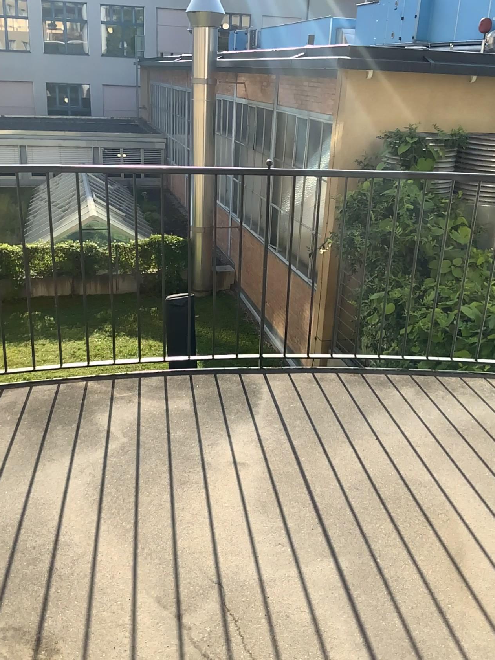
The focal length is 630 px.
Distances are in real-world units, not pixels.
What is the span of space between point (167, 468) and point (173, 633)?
30.4 inches

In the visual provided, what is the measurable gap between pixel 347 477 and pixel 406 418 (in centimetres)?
58

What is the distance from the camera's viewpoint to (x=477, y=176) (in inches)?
120

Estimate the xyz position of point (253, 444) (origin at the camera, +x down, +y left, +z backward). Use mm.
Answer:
(477, -24, -2624)

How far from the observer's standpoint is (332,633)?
176 centimetres

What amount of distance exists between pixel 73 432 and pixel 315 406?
1.10 metres

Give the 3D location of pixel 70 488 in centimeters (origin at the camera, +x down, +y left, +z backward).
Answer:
(57, 64, -228)

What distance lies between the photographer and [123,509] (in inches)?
86.5

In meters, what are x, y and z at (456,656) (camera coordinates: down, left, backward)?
(0.88, -0.56, -1.71)

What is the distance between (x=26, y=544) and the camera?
2017 mm

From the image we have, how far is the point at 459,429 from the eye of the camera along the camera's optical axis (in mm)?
2777

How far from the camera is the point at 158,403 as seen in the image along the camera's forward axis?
9.57 ft

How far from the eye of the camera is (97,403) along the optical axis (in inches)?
113

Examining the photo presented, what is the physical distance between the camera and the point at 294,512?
7.31 feet

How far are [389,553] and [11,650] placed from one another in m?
1.16

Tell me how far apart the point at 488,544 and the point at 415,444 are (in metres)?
0.59

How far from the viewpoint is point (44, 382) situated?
9.92 feet

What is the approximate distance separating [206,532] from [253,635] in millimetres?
432
